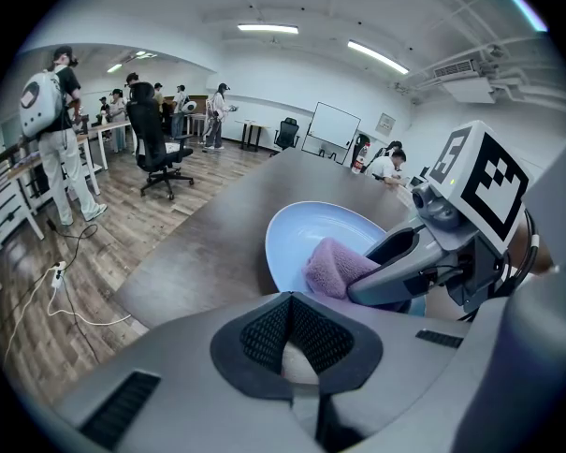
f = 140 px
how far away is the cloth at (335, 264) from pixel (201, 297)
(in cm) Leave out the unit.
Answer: 14.0
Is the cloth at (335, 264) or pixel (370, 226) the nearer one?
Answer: cloth at (335, 264)
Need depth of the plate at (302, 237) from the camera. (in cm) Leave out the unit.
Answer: 22.5
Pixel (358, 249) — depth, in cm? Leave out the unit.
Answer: 23.5
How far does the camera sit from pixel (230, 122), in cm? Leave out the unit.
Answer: 376.0
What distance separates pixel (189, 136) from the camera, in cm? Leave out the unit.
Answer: 122.5
